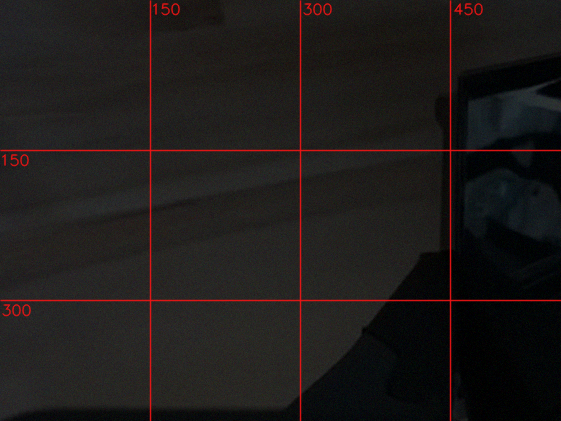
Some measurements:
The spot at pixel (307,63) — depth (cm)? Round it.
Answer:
16 cm
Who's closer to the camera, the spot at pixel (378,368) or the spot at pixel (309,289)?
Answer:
the spot at pixel (378,368)
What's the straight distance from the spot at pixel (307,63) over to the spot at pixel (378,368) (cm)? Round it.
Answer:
11 cm
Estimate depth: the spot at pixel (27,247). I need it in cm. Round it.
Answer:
18 cm
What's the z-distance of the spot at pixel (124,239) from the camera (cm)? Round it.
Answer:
18 cm
